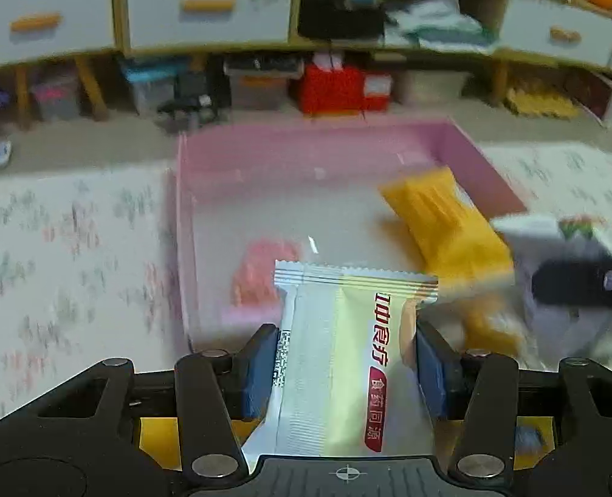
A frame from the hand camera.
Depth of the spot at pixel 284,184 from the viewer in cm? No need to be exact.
around 39cm
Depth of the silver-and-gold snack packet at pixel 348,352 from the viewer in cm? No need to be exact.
around 14cm
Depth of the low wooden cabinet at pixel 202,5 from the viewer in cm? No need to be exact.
around 85cm
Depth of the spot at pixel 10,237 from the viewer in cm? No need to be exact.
around 32cm
